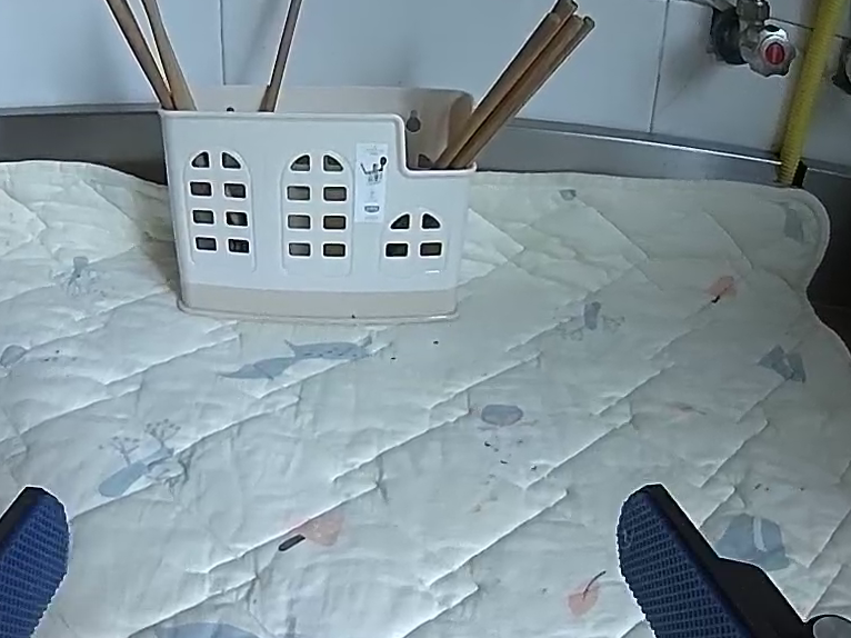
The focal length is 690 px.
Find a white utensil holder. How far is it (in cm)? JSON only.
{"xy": [306, 210], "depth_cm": 41.8}
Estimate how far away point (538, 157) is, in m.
0.48
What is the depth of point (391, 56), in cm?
48.1
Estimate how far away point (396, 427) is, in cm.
36.7
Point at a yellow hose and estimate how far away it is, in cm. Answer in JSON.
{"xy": [818, 35], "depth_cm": 39.6}
